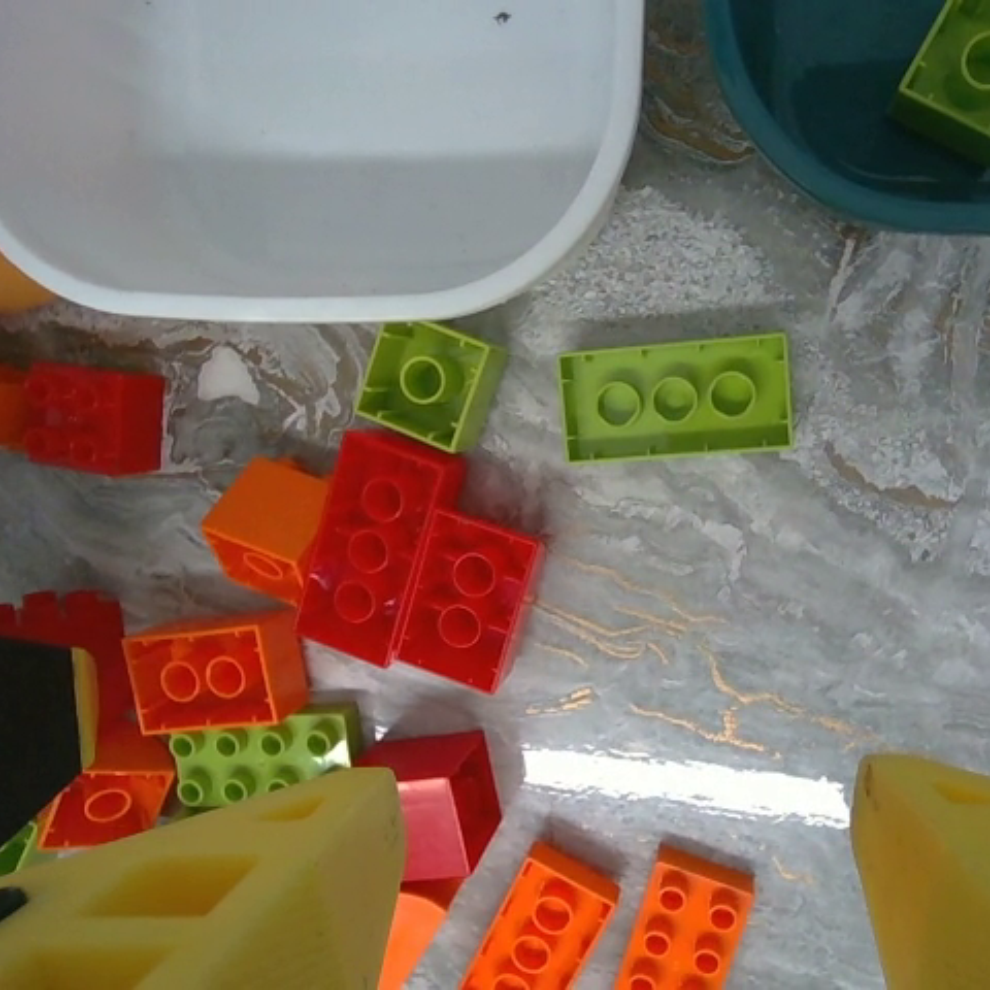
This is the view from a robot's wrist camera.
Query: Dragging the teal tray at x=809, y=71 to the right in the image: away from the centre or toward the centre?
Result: Away from the centre
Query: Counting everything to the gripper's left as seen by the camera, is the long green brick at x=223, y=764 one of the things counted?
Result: Yes
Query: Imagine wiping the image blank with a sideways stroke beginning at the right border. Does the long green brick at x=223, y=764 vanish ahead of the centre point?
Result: No
